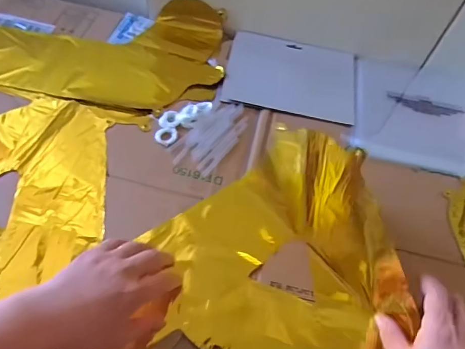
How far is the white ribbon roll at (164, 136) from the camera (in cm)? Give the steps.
Edge pixels: (153, 136), (178, 136)
Physical size ≈ 3.1 cm
Apparent size = 178 - 153 = 25 px
Focal length ≈ 380 px
Depth = focal length * physical size / apparent size = 380 * 3.1 / 25 = 47.1 cm
